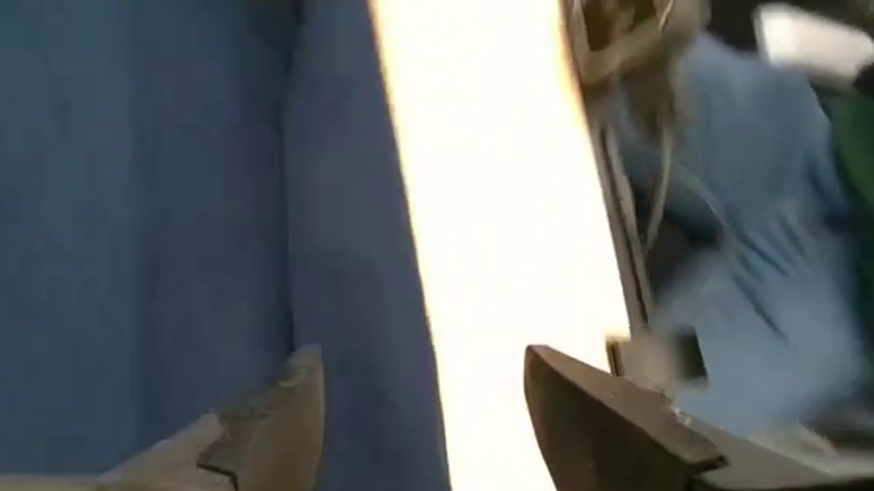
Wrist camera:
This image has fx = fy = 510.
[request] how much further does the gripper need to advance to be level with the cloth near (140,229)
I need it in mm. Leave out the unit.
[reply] 49
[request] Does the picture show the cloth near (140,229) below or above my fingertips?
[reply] above
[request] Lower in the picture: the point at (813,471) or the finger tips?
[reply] the point at (813,471)
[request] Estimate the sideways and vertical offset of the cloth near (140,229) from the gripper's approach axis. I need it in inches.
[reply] left: 3.1 / up: 0.8
